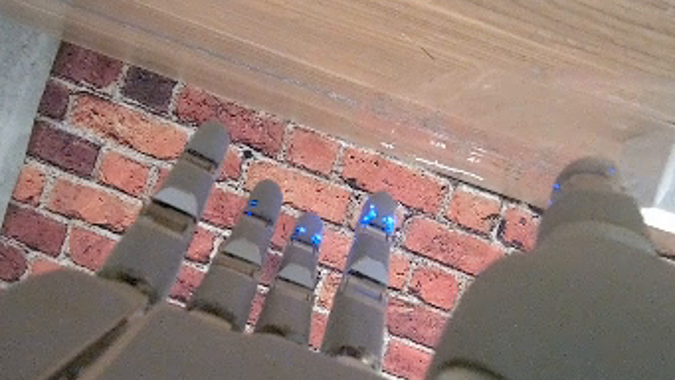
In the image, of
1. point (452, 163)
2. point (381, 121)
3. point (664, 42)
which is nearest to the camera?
point (664, 42)

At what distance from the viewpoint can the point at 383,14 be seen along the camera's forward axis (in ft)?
0.911

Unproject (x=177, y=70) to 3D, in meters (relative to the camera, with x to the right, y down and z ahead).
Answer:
(-0.240, -0.162, 0.660)

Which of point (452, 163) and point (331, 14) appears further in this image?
point (452, 163)

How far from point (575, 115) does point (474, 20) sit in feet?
0.430

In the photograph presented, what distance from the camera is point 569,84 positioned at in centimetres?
28.4

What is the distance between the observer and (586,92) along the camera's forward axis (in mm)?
288

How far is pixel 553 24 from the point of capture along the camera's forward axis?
0.230 meters

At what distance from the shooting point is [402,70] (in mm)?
356

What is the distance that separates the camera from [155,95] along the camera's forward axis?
741 millimetres

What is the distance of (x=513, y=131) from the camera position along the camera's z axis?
0.414 m

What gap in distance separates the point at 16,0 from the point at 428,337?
75.7 centimetres

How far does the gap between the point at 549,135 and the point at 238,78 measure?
0.364 m

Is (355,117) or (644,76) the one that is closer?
(644,76)

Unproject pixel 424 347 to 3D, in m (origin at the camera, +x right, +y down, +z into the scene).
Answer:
(0.153, 0.259, 0.766)

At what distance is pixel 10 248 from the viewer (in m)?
0.724

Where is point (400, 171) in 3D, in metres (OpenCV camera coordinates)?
(0.107, -0.027, 0.765)

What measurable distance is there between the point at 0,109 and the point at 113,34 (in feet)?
1.054

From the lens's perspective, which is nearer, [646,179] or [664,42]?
[664,42]

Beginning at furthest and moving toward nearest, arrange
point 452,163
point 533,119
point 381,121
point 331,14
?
point 452,163 → point 381,121 → point 533,119 → point 331,14

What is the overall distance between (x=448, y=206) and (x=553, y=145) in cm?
35.9

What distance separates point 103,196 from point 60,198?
7.4 cm

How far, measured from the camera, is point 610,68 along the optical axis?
0.829ft
